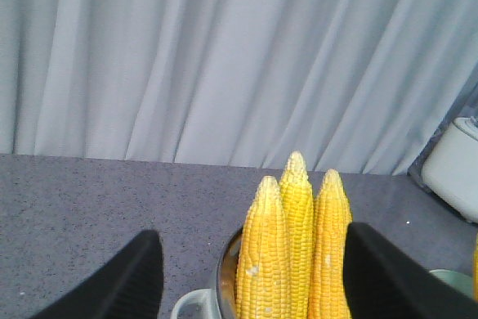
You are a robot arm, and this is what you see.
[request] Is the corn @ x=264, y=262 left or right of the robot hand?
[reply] Right.
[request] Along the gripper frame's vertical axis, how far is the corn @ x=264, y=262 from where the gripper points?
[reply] 0.143 meters down.
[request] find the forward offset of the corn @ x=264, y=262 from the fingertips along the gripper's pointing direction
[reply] ~0.186 meters.
